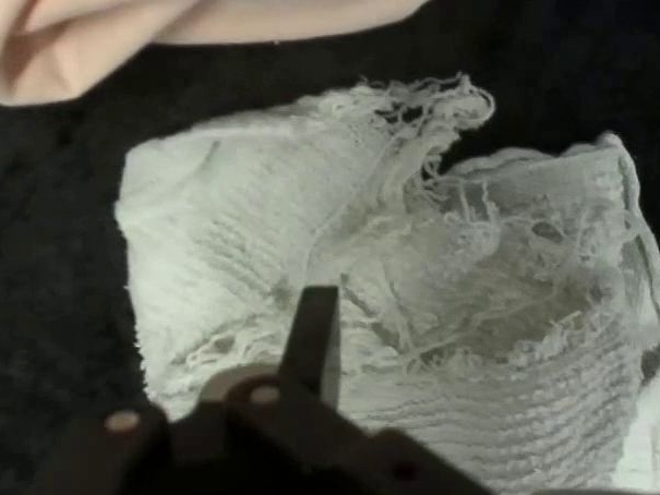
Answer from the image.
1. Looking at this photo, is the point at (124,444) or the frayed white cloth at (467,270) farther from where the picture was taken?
The frayed white cloth at (467,270)
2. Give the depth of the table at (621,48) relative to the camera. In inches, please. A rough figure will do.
~10 in
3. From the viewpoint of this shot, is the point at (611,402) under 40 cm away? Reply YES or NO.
YES
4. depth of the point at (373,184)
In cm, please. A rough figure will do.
~25 cm
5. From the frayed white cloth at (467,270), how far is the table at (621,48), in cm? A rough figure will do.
~9 cm
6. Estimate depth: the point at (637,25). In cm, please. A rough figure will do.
~25 cm
